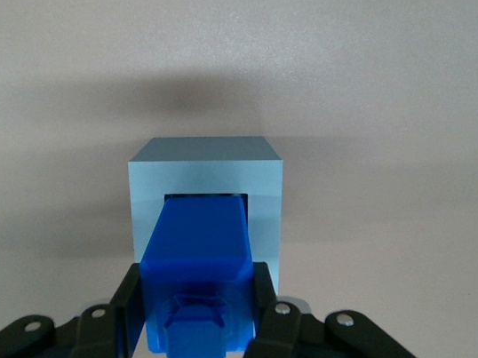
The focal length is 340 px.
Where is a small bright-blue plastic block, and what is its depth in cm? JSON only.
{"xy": [196, 264], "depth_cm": 13.4}
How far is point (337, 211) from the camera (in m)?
0.289
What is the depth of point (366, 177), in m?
0.283
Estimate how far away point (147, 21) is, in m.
0.254
